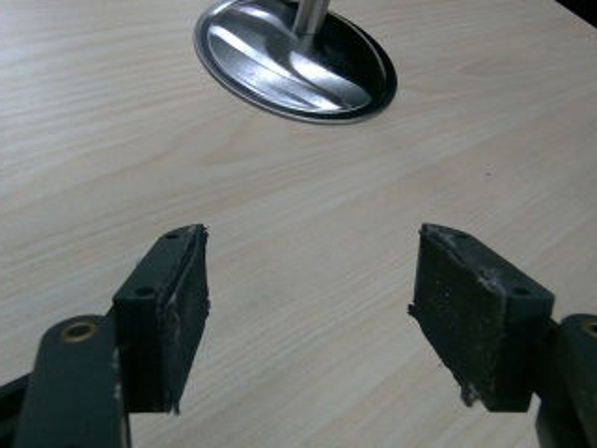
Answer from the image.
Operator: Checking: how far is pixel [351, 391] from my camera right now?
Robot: 6.4 in.
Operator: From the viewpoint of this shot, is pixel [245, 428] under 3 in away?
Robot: No.
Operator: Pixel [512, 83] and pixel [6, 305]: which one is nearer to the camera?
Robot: Pixel [6, 305].
